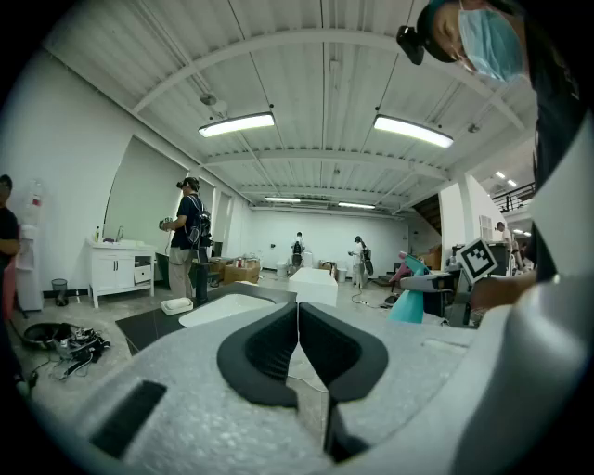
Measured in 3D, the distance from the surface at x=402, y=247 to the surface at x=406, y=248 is 0.18 m.
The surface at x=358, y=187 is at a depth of 3.83 m.
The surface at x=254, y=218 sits 5.40 m from the camera.
